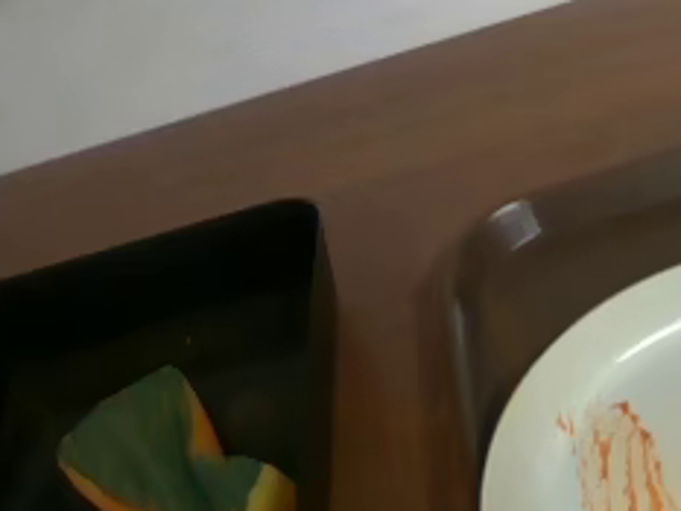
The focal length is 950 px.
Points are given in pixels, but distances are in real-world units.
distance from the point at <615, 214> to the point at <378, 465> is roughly 15.1 cm
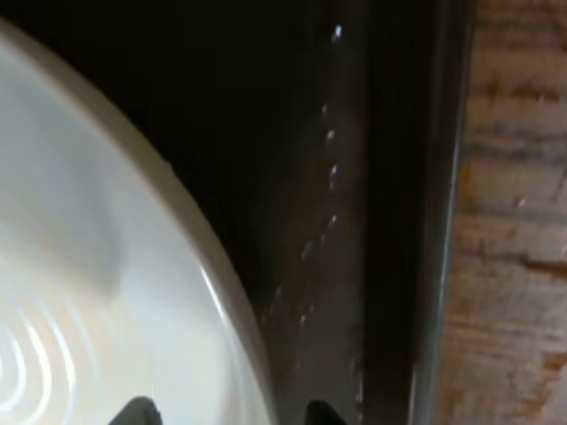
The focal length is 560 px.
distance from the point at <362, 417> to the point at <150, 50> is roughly 9.3 cm
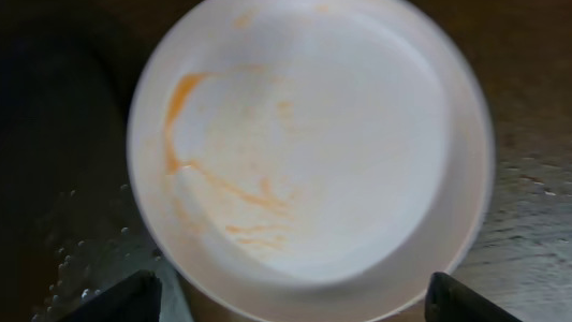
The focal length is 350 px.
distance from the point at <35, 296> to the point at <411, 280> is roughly 30.3 cm
